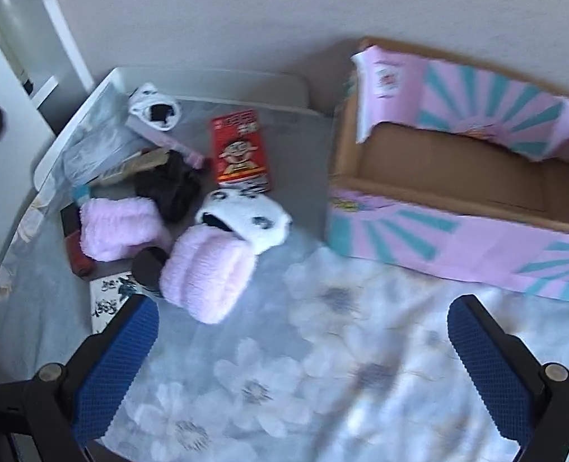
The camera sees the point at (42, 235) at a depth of 33 cm.
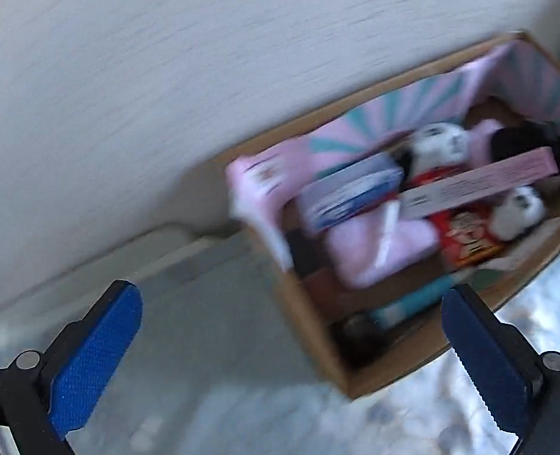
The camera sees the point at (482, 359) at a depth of 8 cm.
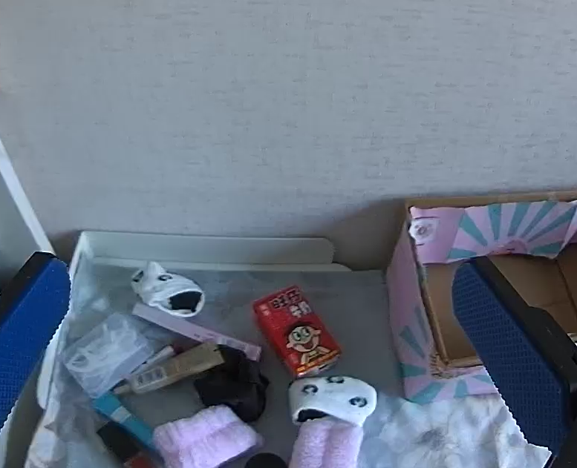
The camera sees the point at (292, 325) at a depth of 46 cm.
